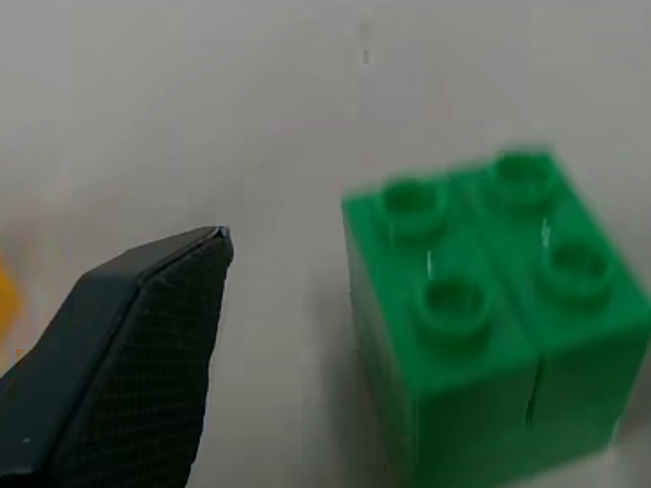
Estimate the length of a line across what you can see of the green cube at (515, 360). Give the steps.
Real size ≈ 4.9 cm
Endpoints: (449, 171), (553, 467)
Size in pixels = √((553 − 449)² + (467 − 171)²) = 314 px
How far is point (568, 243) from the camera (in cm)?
9.8
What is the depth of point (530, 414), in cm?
9.6
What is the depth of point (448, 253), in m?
0.100
